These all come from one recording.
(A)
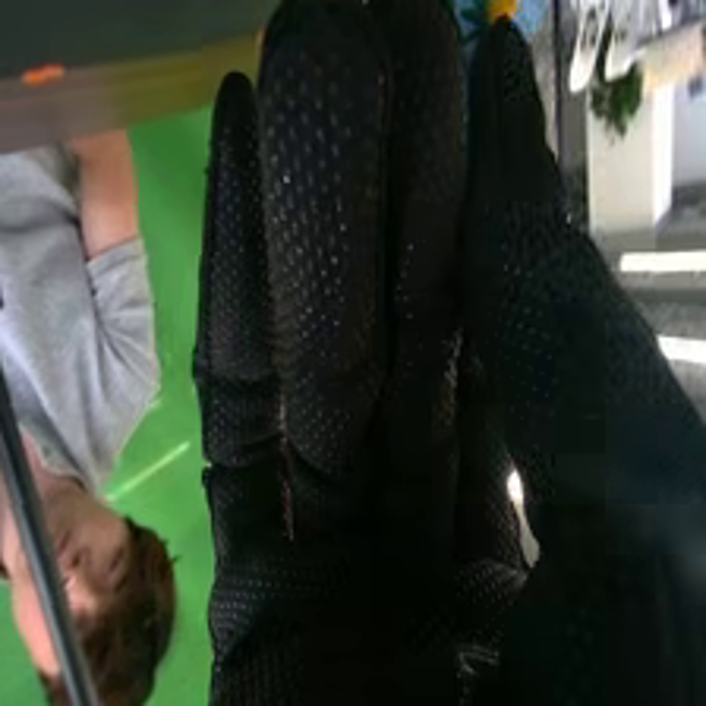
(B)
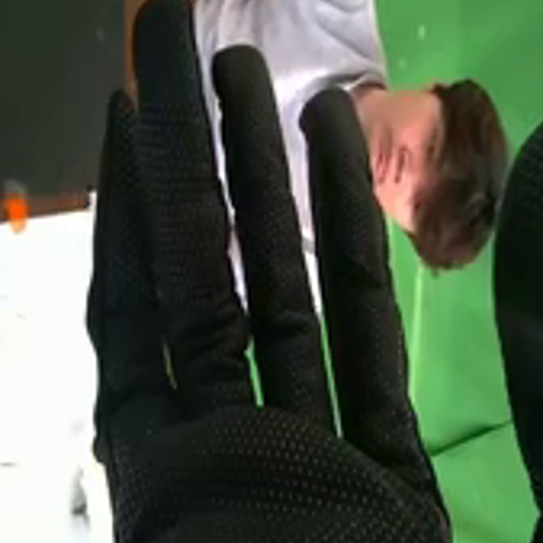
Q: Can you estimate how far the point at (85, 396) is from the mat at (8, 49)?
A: About 5.6 in.
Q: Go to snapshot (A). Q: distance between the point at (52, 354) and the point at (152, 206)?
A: About 15.7 in.
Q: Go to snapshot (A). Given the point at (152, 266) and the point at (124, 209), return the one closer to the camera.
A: The point at (124, 209).
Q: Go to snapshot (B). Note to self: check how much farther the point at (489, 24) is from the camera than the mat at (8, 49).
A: About 39.8 in.
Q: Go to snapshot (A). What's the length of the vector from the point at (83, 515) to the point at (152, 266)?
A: About 18.2 in.
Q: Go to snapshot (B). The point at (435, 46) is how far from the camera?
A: About 48.2 in.
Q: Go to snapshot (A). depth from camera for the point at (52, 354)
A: About 22.8 in.
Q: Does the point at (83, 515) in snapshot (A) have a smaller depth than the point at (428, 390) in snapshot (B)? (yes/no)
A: Yes.
